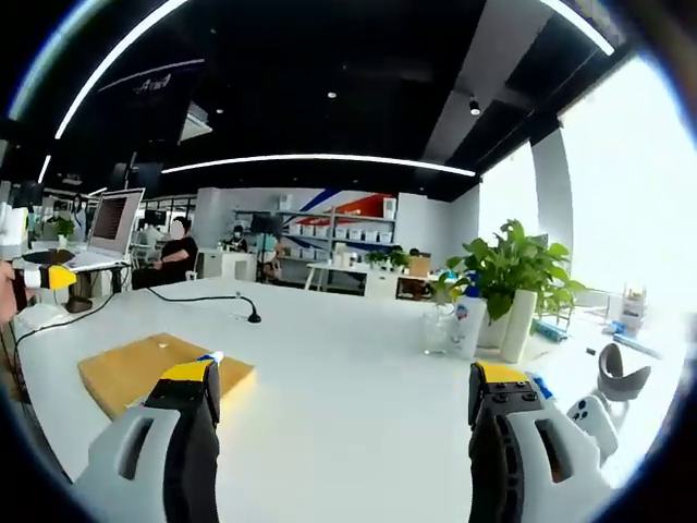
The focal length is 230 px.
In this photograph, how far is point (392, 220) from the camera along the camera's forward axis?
4946 mm

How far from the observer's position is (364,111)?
106.97 inches

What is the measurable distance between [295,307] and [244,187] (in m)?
5.56

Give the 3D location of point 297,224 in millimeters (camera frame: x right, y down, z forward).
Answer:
(-1106, -879, 5266)

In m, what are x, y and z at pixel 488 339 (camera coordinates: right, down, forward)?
(0.352, 0.189, 0.466)

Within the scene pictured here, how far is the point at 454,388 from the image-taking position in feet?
1.05

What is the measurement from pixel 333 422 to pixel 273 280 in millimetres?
4369

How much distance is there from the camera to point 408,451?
18.5cm

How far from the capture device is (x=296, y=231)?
524.5cm

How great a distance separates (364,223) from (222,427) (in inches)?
199.02

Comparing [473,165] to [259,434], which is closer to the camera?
[259,434]

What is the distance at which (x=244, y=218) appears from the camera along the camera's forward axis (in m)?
5.32

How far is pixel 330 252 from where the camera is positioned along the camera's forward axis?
5.11 meters

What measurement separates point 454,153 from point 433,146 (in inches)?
17.22

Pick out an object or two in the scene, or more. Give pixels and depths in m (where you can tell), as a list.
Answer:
- broad white table (349,392): 0.310 m
- toothpaste (204,359)
- board (131,368)

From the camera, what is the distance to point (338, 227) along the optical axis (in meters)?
5.14

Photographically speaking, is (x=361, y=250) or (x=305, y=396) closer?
(x=305, y=396)

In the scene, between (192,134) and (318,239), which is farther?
(318,239)
